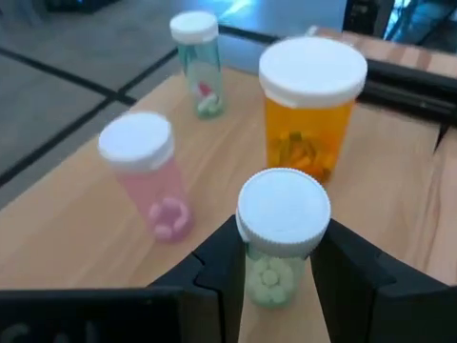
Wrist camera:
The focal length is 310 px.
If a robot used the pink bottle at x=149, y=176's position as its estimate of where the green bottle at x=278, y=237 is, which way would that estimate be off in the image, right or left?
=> left
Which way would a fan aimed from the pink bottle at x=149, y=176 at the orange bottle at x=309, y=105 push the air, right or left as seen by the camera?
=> right
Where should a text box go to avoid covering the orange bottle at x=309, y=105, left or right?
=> left
